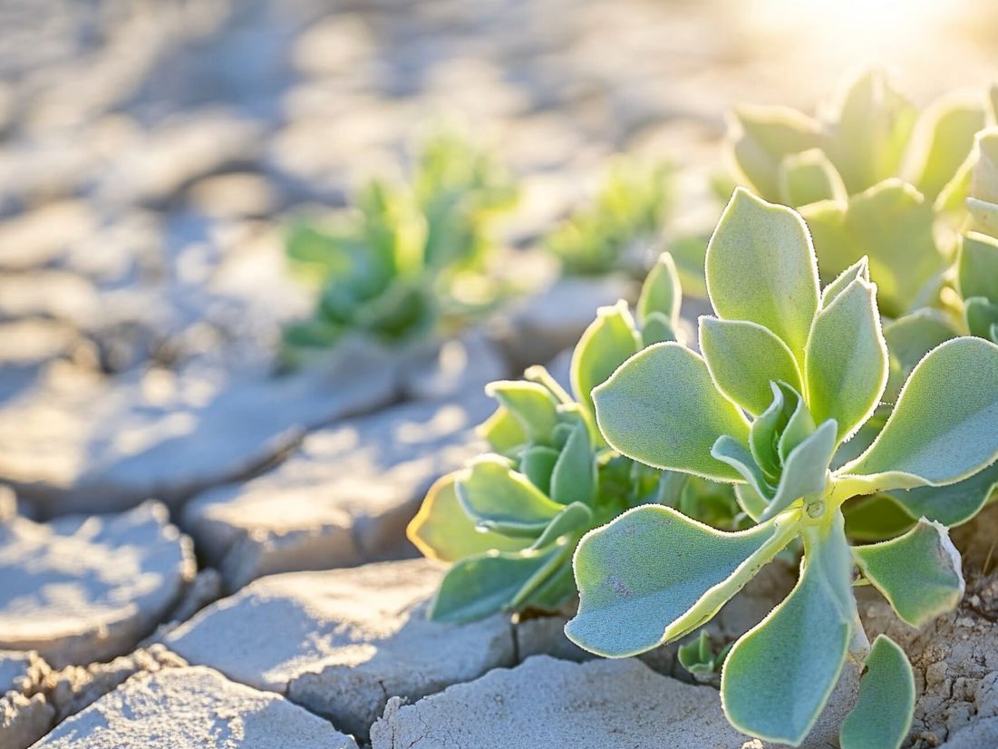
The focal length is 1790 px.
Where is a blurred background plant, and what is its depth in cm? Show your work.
Location: (405, 254)
Edge pixels: (283, 352), (508, 171)
Size in pixels = sqrt((508 - 283)^2 + (352 - 171)^2) = 289 px
Real size ≈ 10.5 cm
Distance = focal length * real size / size in pixels = 1790 * 10.5 / 289 = 65.0 cm
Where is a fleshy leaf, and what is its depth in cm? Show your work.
Location: (789, 658)
Edge pixels: (752, 734), (847, 549)
Size in pixels = sqrt((847 - 752)^2 + (734 - 549)^2) = 208 px
Real size ≈ 4.1 cm
Distance = focal length * real size / size in pixels = 1790 * 4.1 / 208 = 35.3 cm
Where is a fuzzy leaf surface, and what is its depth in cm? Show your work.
Location: (658, 577)
Edge pixels: (566, 626), (776, 528)
Size in pixels = sqrt((776 - 566)^2 + (626 - 528)^2) = 232 px
Real size ≈ 4.7 cm
Distance = focal length * real size / size in pixels = 1790 * 4.7 / 232 = 36.3 cm
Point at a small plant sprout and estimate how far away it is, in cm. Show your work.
Location: (789, 480)
Edge pixels: (763, 734), (799, 216)
Size in pixels = sqrt((799 - 763)^2 + (734 - 216)^2) = 519 px
Real size ≈ 10.5 cm
Distance = focal length * real size / size in pixels = 1790 * 10.5 / 519 = 36.2 cm
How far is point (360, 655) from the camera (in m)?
0.44
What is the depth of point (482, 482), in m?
0.42
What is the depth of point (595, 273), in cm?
70.0
